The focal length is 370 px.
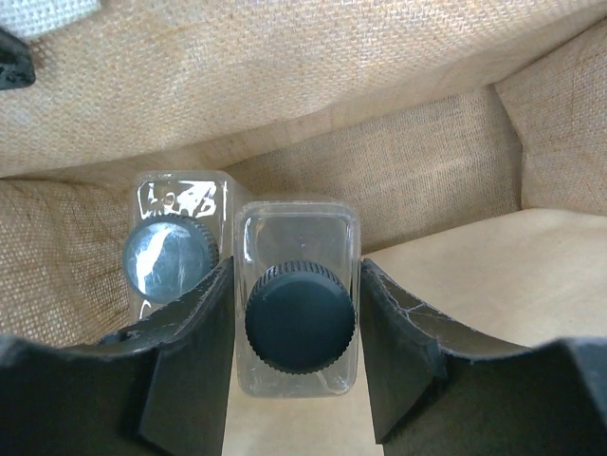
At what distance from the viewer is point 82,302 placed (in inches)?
6.58

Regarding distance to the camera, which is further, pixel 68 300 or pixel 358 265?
pixel 68 300

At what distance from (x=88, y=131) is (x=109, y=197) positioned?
11.4cm

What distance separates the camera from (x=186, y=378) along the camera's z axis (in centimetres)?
7.4

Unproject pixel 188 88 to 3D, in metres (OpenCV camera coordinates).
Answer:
(-0.044, -0.054, 0.142)

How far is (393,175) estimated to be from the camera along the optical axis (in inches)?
12.50

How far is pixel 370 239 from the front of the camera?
31.9cm

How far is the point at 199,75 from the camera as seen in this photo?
138 mm

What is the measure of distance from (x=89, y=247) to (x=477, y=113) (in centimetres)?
31.1

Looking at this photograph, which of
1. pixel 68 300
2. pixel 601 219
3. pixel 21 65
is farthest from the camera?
pixel 601 219

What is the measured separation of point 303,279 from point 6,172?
0.135 metres

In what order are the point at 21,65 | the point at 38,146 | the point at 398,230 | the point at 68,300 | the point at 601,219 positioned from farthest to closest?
the point at 398,230
the point at 601,219
the point at 68,300
the point at 38,146
the point at 21,65

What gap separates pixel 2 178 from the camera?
0.156 metres

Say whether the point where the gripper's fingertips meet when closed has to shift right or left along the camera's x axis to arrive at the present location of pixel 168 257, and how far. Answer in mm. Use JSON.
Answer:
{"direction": "left", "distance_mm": 48}

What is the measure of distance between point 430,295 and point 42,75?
21.4 cm

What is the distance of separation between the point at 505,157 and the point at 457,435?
0.316 m

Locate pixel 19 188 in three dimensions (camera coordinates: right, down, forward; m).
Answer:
(-0.125, -0.018, 0.161)

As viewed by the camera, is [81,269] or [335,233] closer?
[335,233]

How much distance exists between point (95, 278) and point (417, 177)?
252mm

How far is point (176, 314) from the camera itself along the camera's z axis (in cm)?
9.1

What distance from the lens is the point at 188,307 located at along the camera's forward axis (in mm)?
95

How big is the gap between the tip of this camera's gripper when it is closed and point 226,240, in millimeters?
32

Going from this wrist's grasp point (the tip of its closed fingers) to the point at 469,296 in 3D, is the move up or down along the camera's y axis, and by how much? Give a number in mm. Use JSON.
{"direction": "down", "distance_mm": 22}

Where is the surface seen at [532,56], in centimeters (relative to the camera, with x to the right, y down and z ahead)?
(15.2, -11.4, 24.3)

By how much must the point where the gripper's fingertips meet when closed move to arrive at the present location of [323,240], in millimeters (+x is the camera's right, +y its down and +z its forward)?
(9, -13, -21)

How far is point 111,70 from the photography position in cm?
12.1

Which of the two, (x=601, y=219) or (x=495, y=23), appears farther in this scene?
(x=601, y=219)
